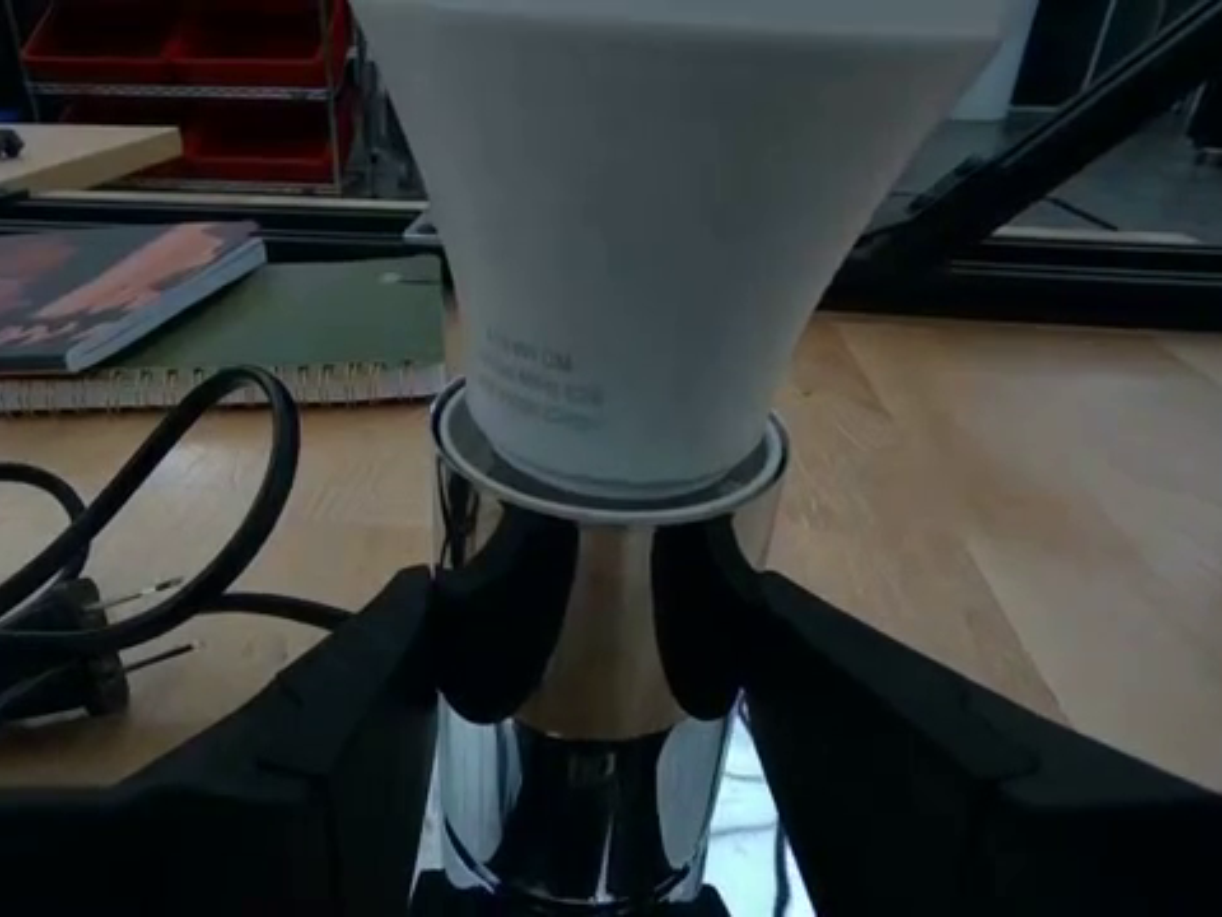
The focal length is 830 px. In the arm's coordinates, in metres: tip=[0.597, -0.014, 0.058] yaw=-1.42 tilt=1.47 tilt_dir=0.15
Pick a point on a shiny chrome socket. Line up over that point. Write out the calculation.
Shiny chrome socket: at (584, 625)
Spot straight below the gripper: (564, 894)
Offset right in the picture ≈ -0.002 m
Offset up in the picture ≈ -0.021 m, ignoring height (the point only appears above the landing spot because of the viewpoint)
Picture right, in the arm's axes = (cos(yaw), sin(yaw)) = (cos(-1.42), sin(-1.42)) = (0.150, -0.989)
Picture up, in the arm's axes = (-sin(yaw), cos(yaw)) = (0.989, 0.150)
Move = offset right * picture right + offset up * picture up = -0.002 * (0.150, -0.989) + (-0.021) * (0.989, 0.150) = (-0.021, -0.001) m
Goal = tip + move = (0.597, -0.014) + (-0.021, -0.001) = (0.576, -0.015) m
Distance to move = sqrt((-0.021)^2 + (-0.001)^2) = 0.021 m
Lined up already (within 0.02 m)? 0.021 >= 0.02, so no
